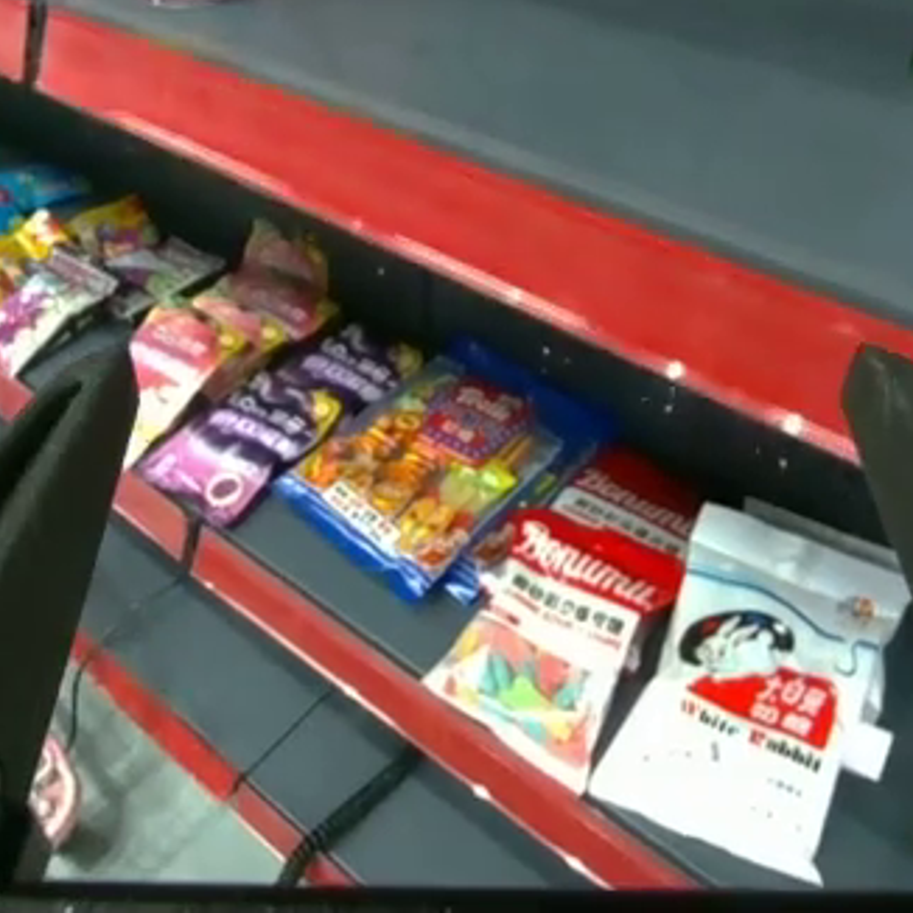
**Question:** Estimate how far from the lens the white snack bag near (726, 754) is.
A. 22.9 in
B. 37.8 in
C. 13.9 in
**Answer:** A

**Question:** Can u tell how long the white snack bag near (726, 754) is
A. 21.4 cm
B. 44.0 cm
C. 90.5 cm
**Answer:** A

